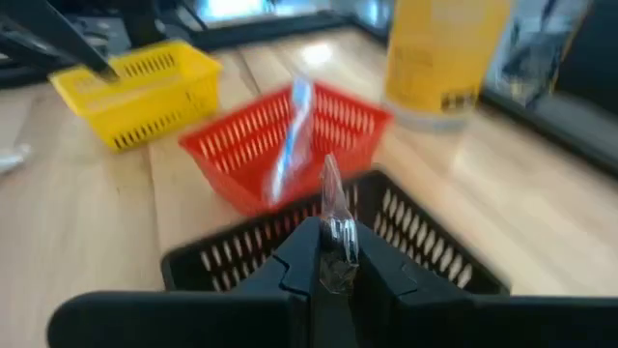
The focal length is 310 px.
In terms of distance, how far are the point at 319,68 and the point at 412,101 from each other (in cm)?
18.8

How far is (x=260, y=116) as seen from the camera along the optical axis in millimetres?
301

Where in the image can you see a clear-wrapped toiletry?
(334,224)

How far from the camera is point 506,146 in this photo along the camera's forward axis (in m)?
0.332

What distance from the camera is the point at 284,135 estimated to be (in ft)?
1.091

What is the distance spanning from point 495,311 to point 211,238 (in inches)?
6.81

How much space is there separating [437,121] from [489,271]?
8.52 inches

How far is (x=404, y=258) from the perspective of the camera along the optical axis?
0.073 meters

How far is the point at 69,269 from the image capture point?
9.08 inches

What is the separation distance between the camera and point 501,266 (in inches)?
9.00

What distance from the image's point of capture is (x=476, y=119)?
1.213 feet

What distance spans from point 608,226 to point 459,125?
158 mm

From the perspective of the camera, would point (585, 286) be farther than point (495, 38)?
No

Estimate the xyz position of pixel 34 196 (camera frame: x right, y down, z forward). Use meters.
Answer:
(-0.250, 0.019, 0.287)

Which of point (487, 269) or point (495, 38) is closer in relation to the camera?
point (487, 269)

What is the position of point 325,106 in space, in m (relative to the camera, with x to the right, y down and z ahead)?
(0.020, -0.070, 0.319)

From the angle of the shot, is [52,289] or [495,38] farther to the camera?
[495,38]

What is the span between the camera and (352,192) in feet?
0.718
